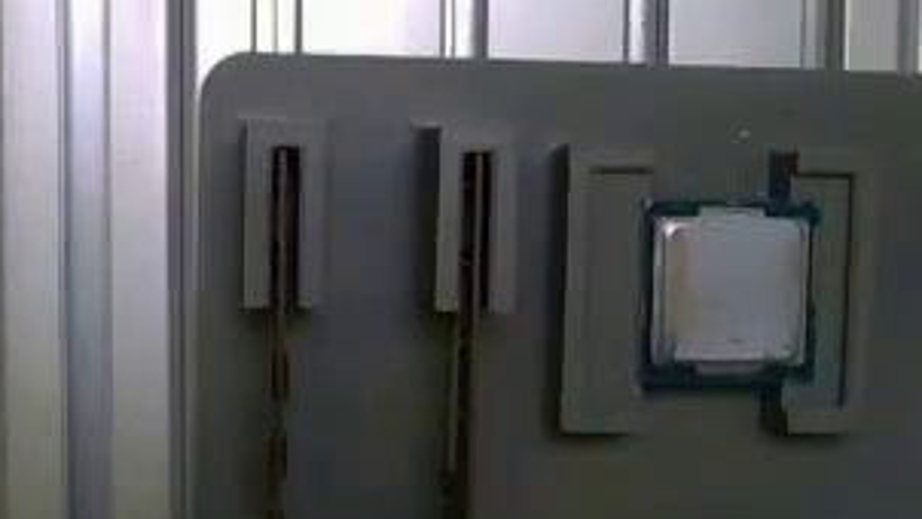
**Could a parallel gripper set to 2 centimetres close around the square silver processor at column 728, row 264?**
No.

**I'd like the distance from the camera to the square silver processor at column 728, row 264. Report lengths in centimeters. Say it as you would aloud.**
Twenty-four centimetres.

